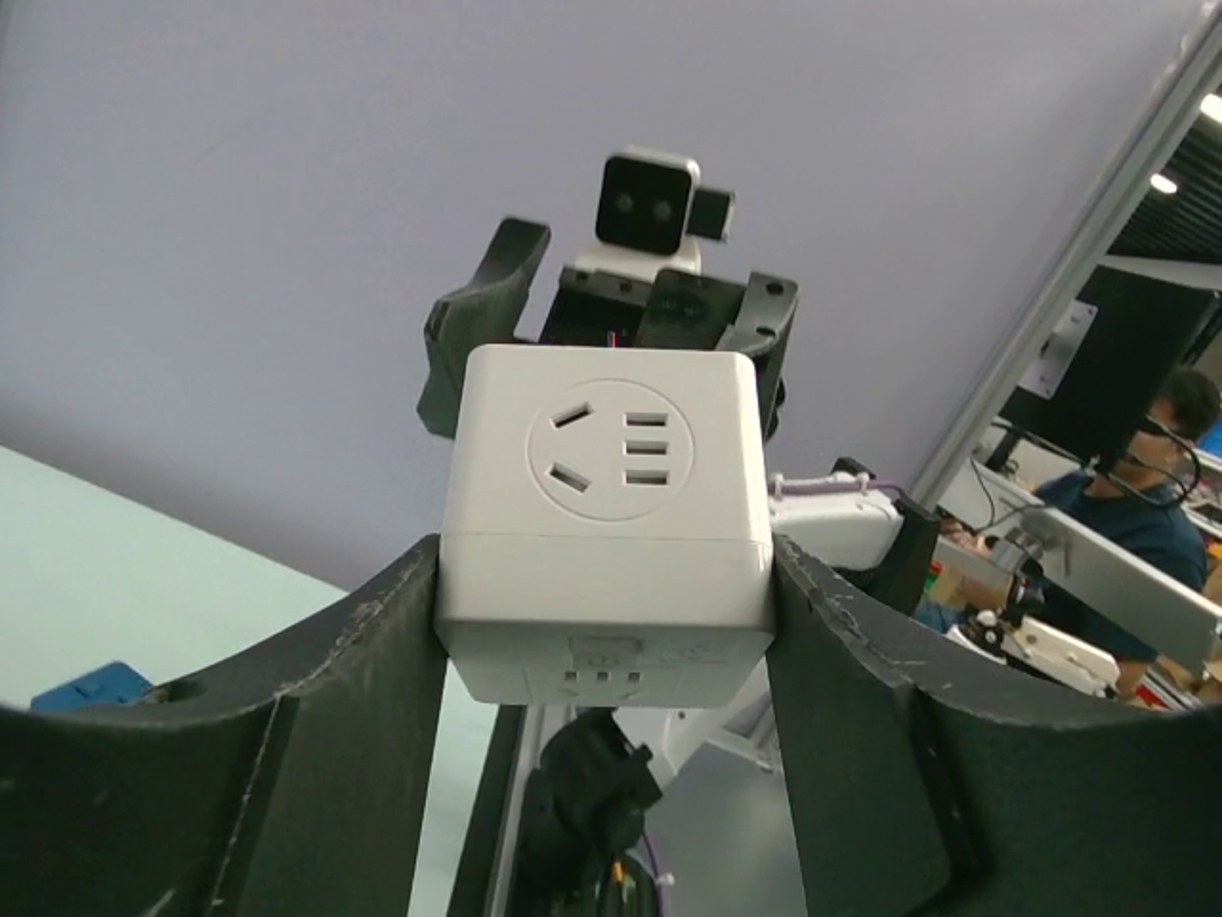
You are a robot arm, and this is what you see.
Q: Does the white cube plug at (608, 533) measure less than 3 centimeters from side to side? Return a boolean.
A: false
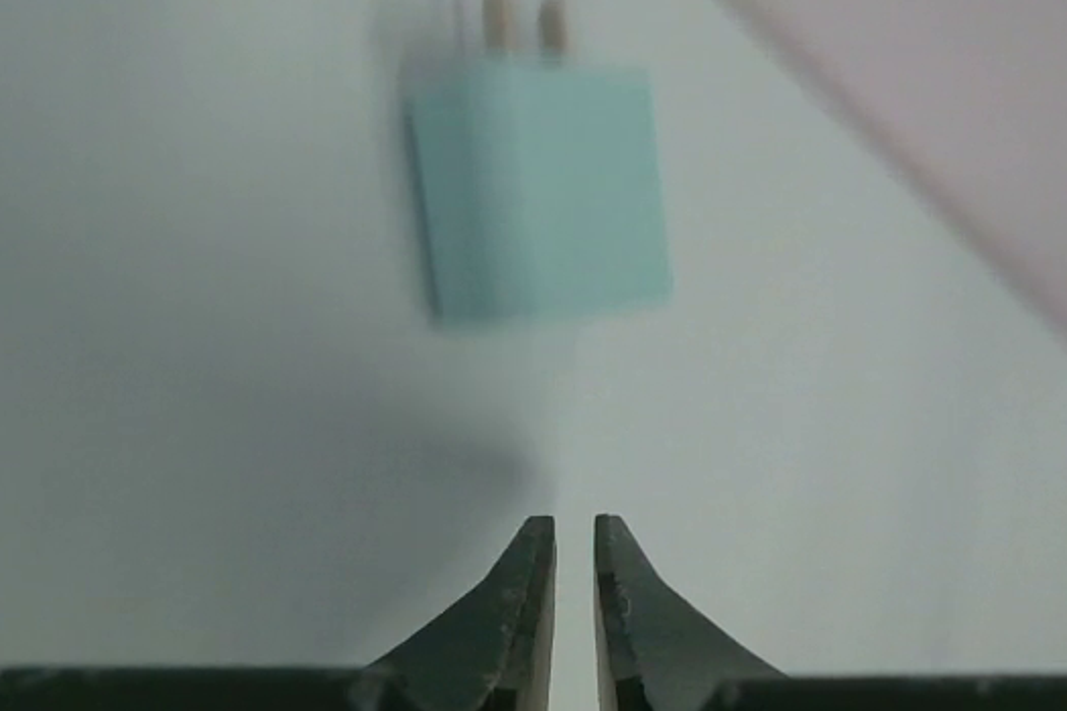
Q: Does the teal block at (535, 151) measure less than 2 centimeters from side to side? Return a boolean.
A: false
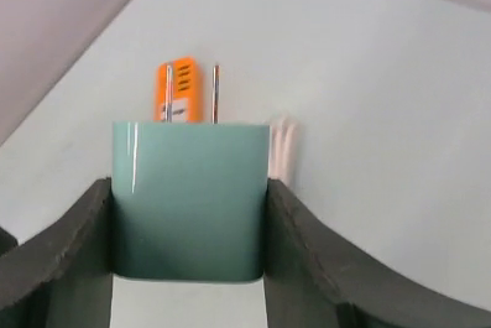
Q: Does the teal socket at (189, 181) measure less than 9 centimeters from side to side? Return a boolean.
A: true
